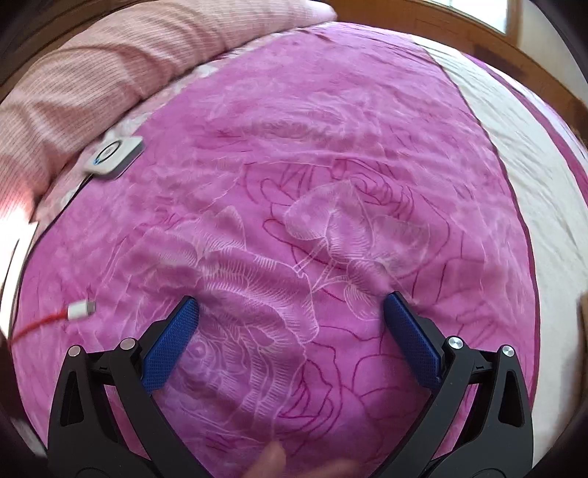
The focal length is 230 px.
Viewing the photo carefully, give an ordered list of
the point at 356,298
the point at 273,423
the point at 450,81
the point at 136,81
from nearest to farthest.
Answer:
the point at 273,423 < the point at 356,298 < the point at 136,81 < the point at 450,81

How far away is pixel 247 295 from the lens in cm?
9.8

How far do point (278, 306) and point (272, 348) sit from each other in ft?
0.06

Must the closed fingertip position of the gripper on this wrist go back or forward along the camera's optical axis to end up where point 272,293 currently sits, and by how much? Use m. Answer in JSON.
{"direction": "back", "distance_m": 0.033}

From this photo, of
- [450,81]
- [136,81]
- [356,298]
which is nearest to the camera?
[356,298]

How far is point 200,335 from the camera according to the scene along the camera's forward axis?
0.09m

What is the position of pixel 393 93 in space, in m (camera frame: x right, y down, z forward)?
(0.118, -0.163, 0.200)

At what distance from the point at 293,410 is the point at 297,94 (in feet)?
0.83

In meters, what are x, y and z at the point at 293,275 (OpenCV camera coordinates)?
(0.001, 0.018, 0.103)

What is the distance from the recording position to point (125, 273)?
10.5 cm

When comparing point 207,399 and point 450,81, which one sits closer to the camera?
point 207,399

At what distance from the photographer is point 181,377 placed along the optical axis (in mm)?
75

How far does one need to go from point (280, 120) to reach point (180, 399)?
20.1 centimetres

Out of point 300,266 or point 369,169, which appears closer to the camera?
point 300,266

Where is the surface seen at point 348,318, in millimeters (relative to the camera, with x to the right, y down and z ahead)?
(25, 36, 90)

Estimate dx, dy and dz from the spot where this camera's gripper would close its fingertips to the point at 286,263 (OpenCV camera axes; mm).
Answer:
(-2, -22, -24)

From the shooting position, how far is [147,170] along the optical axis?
15.8cm

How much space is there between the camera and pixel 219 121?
18.2 centimetres

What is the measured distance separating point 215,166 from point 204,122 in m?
0.08

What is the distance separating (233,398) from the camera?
2.79 inches

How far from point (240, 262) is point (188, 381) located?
0.06 meters

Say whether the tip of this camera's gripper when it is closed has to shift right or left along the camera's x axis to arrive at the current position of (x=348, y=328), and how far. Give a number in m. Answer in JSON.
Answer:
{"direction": "right", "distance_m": 0.025}

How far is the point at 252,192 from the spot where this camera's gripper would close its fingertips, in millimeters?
64

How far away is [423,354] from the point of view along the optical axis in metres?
0.06

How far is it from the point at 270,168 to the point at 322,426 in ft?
0.47

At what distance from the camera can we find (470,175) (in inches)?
5.19

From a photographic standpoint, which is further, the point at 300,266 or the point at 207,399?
the point at 300,266
